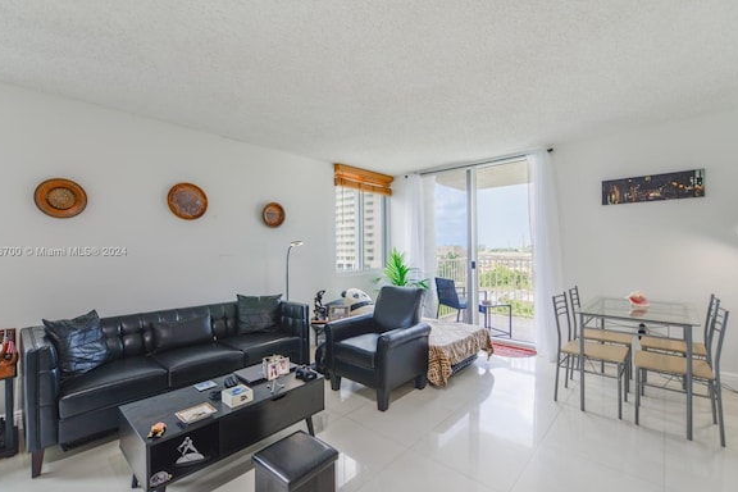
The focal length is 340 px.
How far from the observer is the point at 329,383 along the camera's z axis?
10.9 ft

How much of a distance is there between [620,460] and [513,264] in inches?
112

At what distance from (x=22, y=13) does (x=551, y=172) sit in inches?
182

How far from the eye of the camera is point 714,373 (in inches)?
93.1

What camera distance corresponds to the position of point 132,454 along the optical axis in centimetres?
177

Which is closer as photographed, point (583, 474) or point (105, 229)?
point (583, 474)

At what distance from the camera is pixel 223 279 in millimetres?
3807

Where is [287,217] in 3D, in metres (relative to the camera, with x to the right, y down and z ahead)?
(-1.06, -0.37, 4.43)

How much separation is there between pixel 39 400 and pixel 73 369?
12.7 inches

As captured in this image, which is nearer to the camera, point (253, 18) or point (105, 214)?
point (253, 18)

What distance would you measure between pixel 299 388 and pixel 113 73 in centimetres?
260

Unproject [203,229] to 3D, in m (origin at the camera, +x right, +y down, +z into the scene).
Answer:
(-1.79, -0.17, 3.66)

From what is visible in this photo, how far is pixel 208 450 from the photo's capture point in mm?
1936

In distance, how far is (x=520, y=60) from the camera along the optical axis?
7.51 feet

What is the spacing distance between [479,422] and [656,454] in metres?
1.09

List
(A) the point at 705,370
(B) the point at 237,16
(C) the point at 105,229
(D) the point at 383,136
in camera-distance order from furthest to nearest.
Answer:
(D) the point at 383,136 > (C) the point at 105,229 > (A) the point at 705,370 > (B) the point at 237,16

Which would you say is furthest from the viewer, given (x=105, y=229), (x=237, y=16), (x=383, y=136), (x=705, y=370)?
(x=383, y=136)

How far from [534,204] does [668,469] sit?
2874 millimetres

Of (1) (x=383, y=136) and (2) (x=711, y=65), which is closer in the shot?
(2) (x=711, y=65)

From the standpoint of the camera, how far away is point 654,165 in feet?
11.4

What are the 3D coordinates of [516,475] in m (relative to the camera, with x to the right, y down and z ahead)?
(0.87, 1.36, 1.95)

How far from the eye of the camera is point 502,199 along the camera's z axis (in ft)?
15.3

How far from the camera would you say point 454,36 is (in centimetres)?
203
